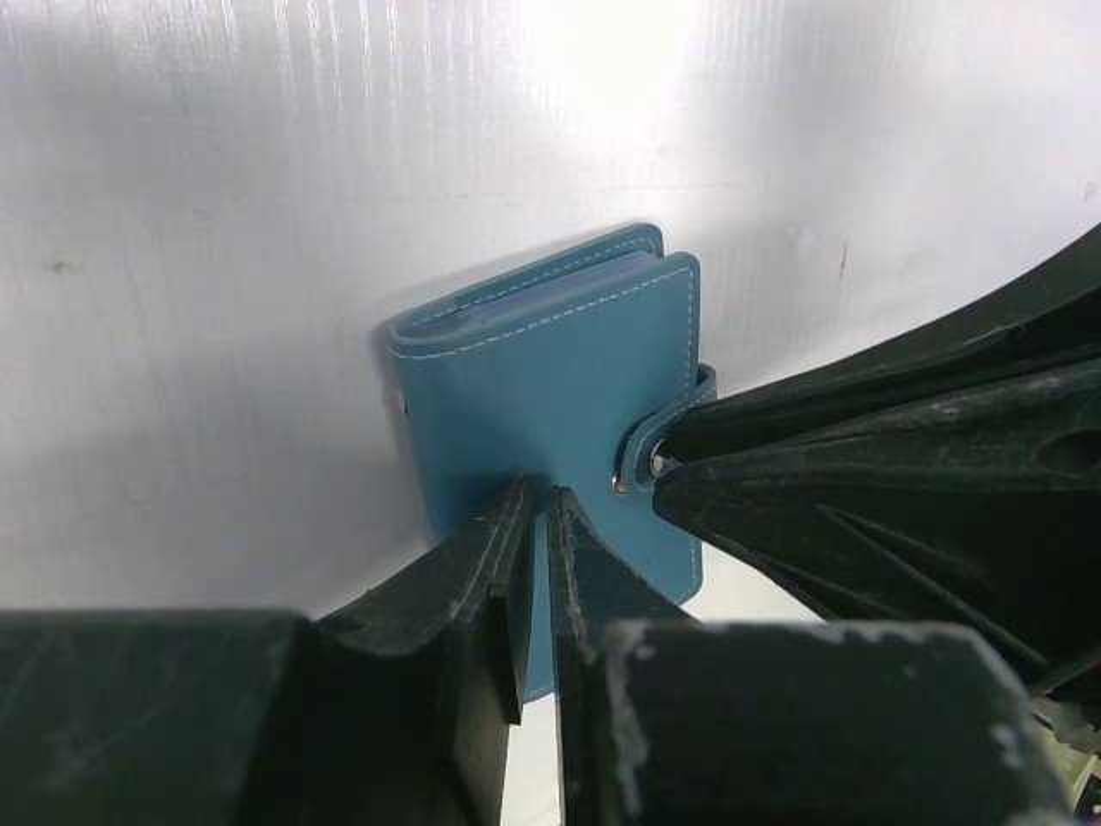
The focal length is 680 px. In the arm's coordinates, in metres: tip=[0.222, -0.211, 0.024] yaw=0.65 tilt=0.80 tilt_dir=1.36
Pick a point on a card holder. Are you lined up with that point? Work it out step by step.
Card holder: pixel (553, 370)
Where the gripper would land, going straight down: (484, 463)
Gap right in the picture ~ 0.008 m
Gap up in the picture ~ 0.027 m
Picture right, in the arm's axes = (cos(yaw), sin(yaw)) = (cos(0.65), sin(0.65)) = (0.796, 0.605)
Picture up, in the arm's axes = (-sin(yaw), cos(yaw)) = (-0.605, 0.796)
Move = gap right * picture right + gap up * picture up = 0.008 * (0.796, 0.605) + 0.027 * (-0.605, 0.796) = (-0.010, 0.026) m
New position = tip + move = (0.222, -0.211) + (-0.010, 0.026) = (0.212, -0.185) m
Length of the move = sqrt((-0.010)**2 + 0.026**2) = 0.028 m
Lined up (within 0.02 m)? 0.028 >= 0.02, so no
